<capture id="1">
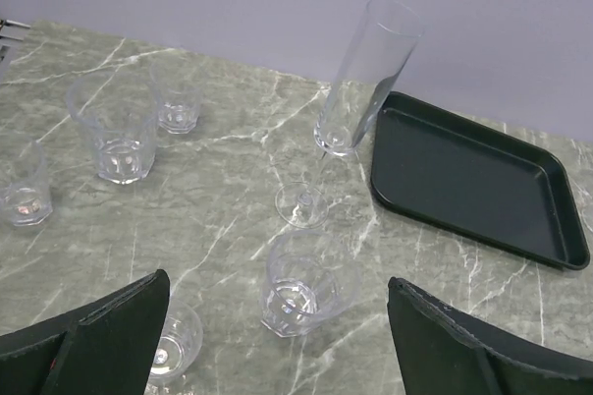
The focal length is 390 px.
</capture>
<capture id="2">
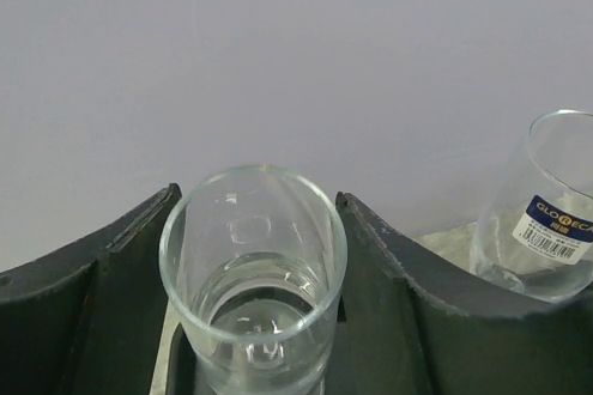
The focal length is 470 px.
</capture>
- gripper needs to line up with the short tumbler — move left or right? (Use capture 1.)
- left
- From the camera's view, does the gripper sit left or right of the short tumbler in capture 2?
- left
